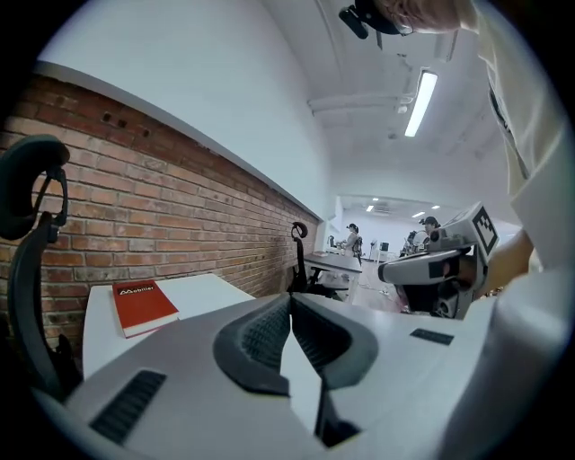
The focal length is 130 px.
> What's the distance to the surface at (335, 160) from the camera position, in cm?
That's 291.3 cm.
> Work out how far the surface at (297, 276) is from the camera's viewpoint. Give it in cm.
Approximately 120.9 cm.
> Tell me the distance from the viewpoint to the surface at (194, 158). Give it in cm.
Depth: 55.9 cm.
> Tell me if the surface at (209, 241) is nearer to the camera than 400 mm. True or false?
False.
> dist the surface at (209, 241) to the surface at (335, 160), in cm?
319.2 cm or so.
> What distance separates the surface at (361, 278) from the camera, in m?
I'd say 3.483 m.
